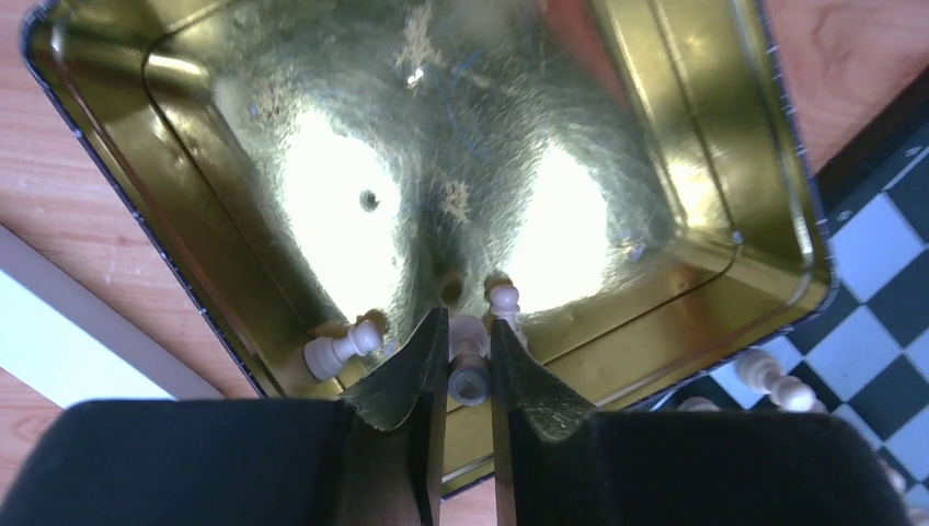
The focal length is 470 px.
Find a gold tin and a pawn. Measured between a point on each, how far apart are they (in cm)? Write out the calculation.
Gold tin: at (366, 153), depth: about 17.3 cm
Pawn: at (327, 351), depth: about 17.4 cm
Offset in the image plane: about 7.4 cm
Depth offset = 17.4 - 17.3 = 0.1 cm
Straight-line distance = sqrt(offset in the image plane^2 + depth offset^2) = sqrt(7.4^2 + 0.1^2) = 7.4 cm
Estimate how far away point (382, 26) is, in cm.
16.3
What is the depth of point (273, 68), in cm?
16.3
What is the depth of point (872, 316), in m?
0.192
